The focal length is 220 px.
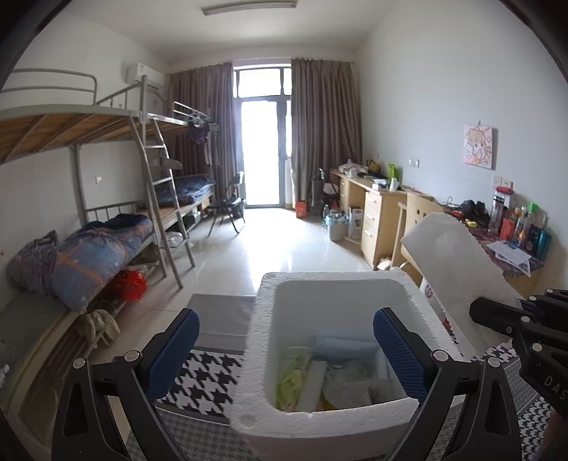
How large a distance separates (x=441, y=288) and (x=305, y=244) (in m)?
2.41

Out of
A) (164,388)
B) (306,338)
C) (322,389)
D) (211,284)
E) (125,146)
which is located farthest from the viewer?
(125,146)

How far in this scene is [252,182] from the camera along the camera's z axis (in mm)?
3682

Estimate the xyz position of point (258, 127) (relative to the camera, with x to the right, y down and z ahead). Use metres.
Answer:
(-0.454, -2.032, 3.303)

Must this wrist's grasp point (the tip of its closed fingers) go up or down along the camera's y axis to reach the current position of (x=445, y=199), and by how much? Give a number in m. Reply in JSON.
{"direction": "up", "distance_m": 0.438}

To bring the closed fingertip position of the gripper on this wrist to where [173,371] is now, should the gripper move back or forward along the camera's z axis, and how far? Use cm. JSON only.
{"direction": "back", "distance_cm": 5.6}

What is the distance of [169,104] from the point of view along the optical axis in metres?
2.85

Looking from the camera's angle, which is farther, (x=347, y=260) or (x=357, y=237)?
(x=357, y=237)

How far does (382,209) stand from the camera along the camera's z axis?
166.3 cm

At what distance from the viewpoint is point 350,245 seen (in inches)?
97.12

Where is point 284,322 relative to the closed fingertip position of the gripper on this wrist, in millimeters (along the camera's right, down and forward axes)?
(-1, 52, 109)

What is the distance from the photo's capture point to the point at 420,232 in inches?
5.83

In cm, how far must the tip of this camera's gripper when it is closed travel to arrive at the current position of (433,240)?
11.9

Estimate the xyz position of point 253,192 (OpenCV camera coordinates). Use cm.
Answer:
(-57.2, -97.2, 375.8)

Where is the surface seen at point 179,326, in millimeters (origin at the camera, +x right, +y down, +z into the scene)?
(-49, 37, 88)

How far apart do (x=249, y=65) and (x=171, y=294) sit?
12.038ft

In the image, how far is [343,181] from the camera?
8.884 feet

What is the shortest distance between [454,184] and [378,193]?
0.67 m

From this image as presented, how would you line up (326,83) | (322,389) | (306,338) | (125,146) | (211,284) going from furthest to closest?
(326,83), (125,146), (211,284), (306,338), (322,389)

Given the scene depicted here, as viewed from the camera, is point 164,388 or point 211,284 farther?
point 211,284

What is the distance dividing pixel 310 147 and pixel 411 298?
354.7 cm

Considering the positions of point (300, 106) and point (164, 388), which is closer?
point (164, 388)

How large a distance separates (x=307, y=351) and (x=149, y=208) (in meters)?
1.82

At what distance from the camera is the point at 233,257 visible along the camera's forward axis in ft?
7.30

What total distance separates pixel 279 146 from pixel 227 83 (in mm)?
1479

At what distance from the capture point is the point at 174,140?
10.279ft

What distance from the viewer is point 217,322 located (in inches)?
15.17
